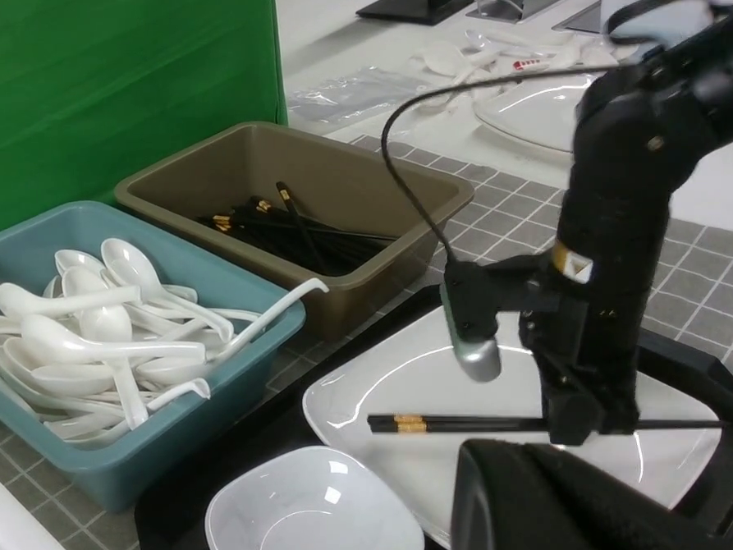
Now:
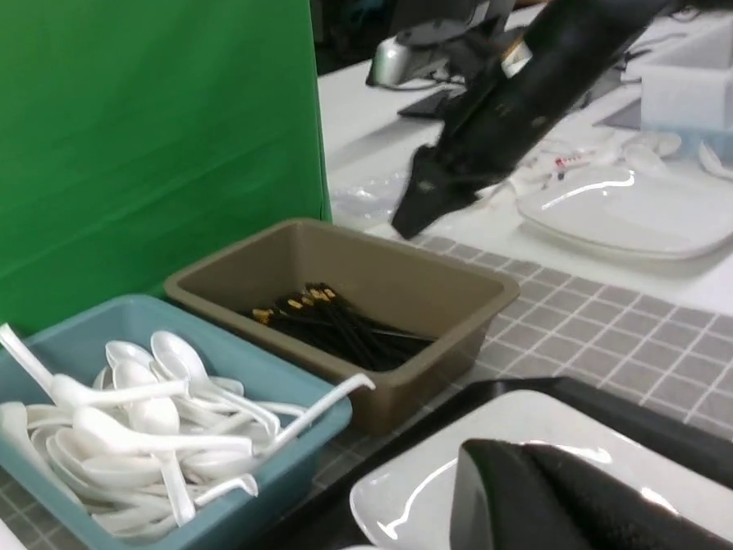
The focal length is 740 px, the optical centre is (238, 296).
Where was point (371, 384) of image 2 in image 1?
[324, 288]
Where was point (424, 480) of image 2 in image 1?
[376, 382]
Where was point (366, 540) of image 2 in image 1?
[318, 440]
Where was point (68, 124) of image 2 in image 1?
[5, 14]
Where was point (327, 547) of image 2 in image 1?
[279, 449]
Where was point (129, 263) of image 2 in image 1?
[76, 167]
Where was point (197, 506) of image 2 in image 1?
[150, 410]
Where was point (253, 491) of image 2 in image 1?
[205, 394]
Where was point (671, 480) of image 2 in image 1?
hidden
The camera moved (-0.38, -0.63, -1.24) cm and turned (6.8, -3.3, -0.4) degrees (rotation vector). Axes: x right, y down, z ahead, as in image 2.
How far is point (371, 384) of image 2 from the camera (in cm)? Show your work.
Same point in image 1: (324, 288)
Lens distortion: small
Corrected for the turn = (324, 288) rotated by (-6.8, 3.3, 0.4) degrees = (368, 377)
Parallax in y = 377 - 384 = -7 px, too small to triangulate
Depth ≈ 59.1 cm
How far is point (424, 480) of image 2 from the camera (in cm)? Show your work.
Same point in image 1: (376, 382)
Lens distortion: small
Corrected for the turn = (376, 382) rotated by (-6.8, 3.3, 0.4) degrees = (423, 476)
Parallax in y = 476 - 480 = -4 px, too small to triangulate
Depth ≈ 60.3 cm
